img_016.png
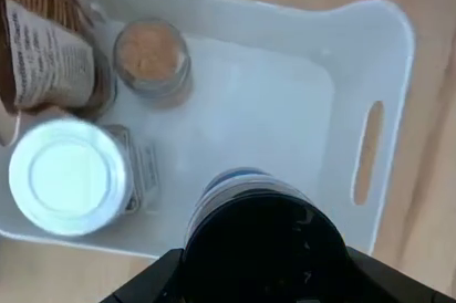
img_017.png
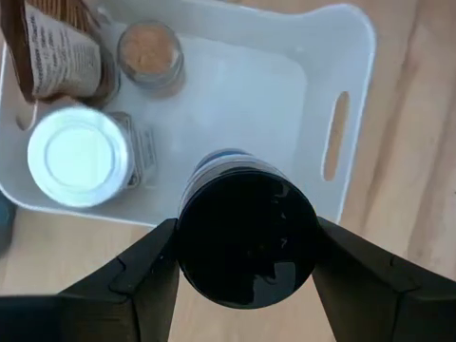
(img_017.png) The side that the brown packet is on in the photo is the left.
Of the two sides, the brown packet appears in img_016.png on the left.
